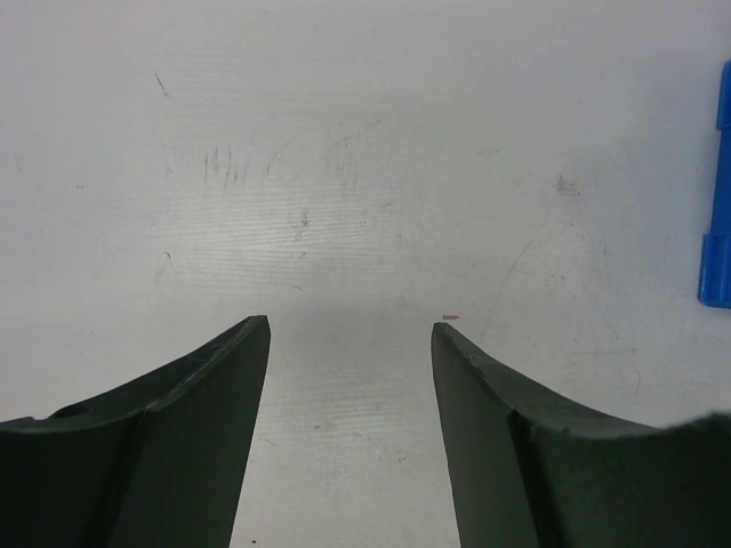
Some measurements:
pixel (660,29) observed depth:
13 inches.
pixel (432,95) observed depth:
13 inches.
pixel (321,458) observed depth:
13 inches.
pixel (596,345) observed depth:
13 inches.
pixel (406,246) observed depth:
13 inches.
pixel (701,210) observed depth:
13 inches.
